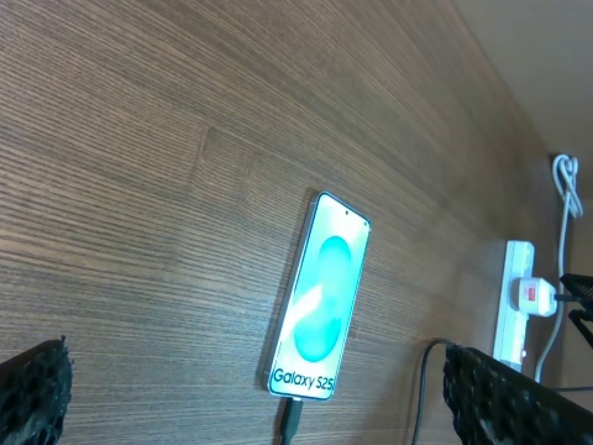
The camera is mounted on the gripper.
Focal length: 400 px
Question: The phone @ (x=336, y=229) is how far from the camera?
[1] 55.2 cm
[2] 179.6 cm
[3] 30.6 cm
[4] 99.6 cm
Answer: [3] 30.6 cm

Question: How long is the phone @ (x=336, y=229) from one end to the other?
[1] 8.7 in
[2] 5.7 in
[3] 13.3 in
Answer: [2] 5.7 in

